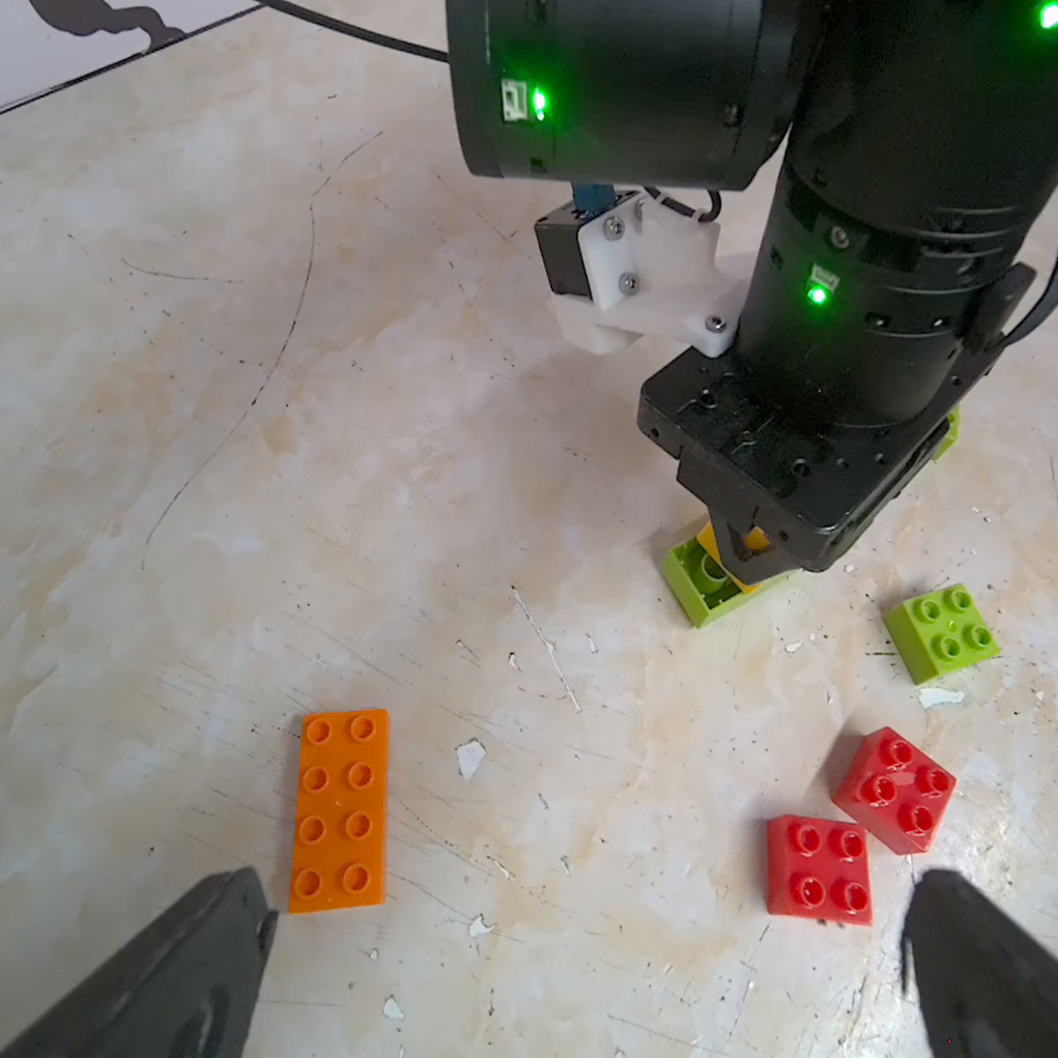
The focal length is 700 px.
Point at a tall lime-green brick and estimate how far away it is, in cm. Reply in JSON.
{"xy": [941, 634], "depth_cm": 29.8}
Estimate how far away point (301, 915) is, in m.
0.246
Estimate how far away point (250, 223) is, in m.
0.385
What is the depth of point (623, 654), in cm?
30.0
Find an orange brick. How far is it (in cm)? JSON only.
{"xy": [340, 781], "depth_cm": 25.6}
